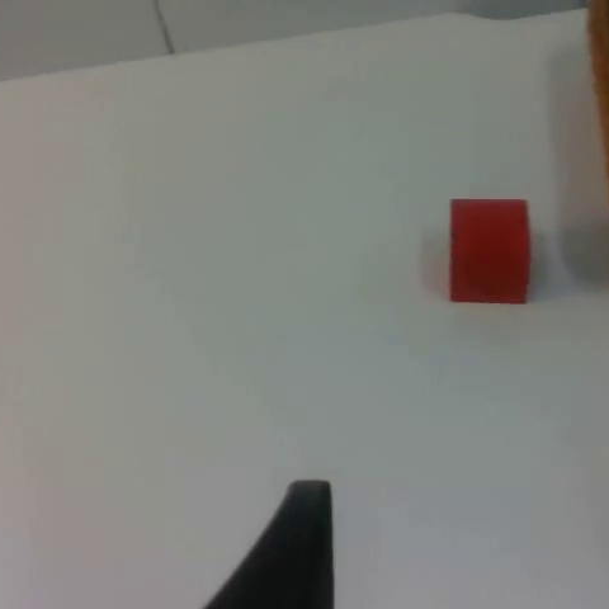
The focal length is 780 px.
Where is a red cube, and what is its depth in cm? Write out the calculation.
Position in the image: (490, 227)
Edge pixels: (490, 199), (490, 302)
Apparent size = 302 - 199 = 103 px
Real size ~ 6.6 cm
Depth = focal length * real size / apparent size = 780 * 6.6 / 103 = 50.0 cm
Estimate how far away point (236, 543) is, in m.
0.421
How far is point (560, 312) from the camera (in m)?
0.503
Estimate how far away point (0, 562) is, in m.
0.424
